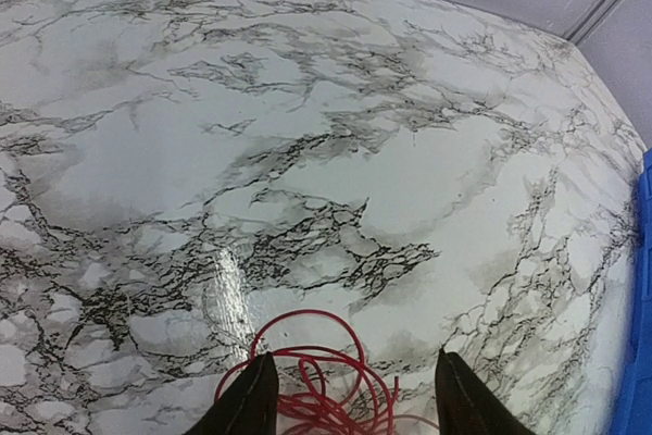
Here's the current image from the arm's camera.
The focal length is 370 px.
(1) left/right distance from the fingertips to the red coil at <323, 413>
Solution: 1.6 cm left.
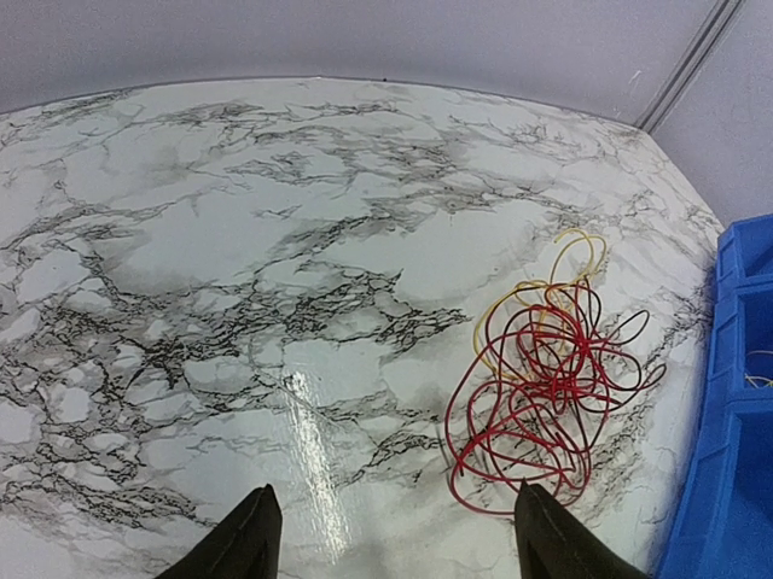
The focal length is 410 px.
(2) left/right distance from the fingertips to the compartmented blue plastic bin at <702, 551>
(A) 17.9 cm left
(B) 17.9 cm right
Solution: (B)
